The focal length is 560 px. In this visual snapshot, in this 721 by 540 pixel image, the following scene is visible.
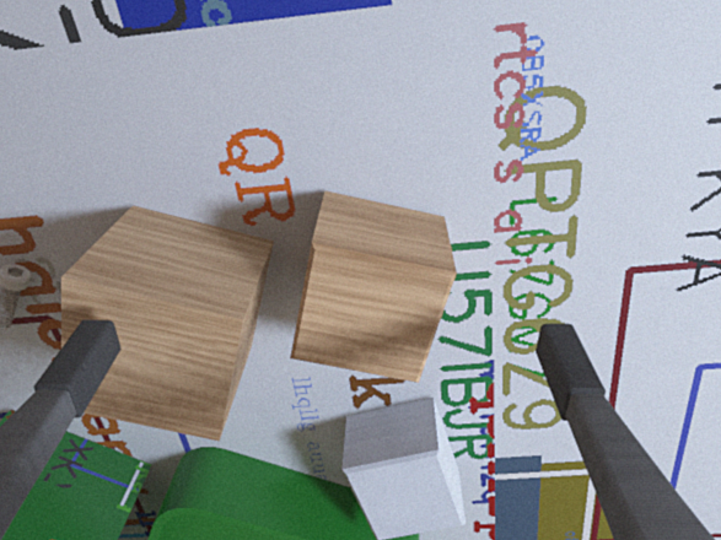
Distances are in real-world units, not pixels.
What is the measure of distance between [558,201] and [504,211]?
17 millimetres

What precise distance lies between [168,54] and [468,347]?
0.138m

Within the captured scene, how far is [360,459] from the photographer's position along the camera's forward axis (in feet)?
0.666

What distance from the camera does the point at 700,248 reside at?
18.4 cm

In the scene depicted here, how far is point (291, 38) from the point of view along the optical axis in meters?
0.158

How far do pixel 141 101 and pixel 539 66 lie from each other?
116 mm

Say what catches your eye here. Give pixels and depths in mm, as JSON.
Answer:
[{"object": "box", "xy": [71, 509], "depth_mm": 213}, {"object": "cube", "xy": [170, 317], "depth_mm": 149}, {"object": "block", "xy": [403, 470], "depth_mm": 199}, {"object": "bolt", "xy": [9, 293], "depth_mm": 195}]

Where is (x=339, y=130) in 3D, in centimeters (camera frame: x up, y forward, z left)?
(4.2, 17.0, 0.6)

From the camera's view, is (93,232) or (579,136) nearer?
(579,136)

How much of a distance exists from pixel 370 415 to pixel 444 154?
107 mm

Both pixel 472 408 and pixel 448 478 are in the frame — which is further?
pixel 472 408

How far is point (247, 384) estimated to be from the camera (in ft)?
0.724

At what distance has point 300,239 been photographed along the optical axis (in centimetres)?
18.8

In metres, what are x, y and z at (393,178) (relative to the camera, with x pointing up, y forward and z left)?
(0.029, 0.177, -0.010)

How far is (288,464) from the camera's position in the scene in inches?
9.52

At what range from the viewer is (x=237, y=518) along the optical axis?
214 mm

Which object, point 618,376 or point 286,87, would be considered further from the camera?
point 618,376

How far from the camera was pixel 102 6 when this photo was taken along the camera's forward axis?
0.156 m
